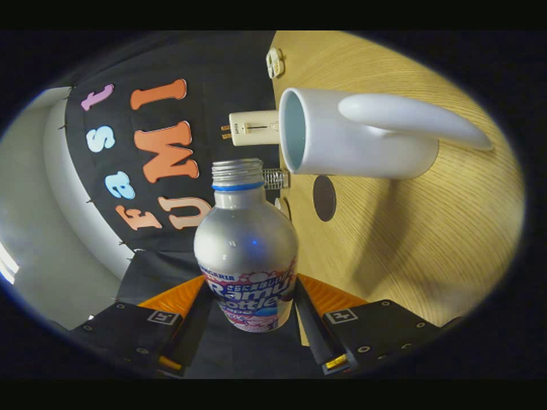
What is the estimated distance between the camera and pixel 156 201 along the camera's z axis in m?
0.964

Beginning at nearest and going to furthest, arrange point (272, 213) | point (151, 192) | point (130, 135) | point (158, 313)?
1. point (158, 313)
2. point (272, 213)
3. point (130, 135)
4. point (151, 192)

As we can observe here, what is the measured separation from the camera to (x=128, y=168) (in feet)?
2.551

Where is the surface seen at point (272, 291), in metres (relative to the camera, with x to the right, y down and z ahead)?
(0.001, 0.061, 0.104)

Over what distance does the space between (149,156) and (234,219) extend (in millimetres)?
945

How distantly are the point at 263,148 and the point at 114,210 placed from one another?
1104 mm

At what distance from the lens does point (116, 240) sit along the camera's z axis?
1.255 meters

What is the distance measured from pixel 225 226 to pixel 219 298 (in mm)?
64

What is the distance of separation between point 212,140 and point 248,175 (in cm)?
80.1

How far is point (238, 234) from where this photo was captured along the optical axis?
0.305 ft

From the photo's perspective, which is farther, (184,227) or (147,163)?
(184,227)

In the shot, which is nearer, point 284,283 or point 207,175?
point 284,283

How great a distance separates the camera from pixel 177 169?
851 mm

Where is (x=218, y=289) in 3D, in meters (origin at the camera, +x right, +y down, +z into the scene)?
(-0.033, 0.061, 0.101)

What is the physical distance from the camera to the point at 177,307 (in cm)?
7.9

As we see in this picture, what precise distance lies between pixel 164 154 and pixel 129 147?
8.55 inches

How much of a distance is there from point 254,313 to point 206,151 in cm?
85.6

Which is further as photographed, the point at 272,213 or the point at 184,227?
the point at 184,227

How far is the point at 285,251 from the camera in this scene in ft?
0.333

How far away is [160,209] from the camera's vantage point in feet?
3.308

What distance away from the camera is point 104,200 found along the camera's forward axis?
2.862 feet

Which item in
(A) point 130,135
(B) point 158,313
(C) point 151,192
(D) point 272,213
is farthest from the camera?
(C) point 151,192

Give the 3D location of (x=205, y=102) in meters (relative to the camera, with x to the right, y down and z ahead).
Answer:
(-0.270, -0.509, 0.646)
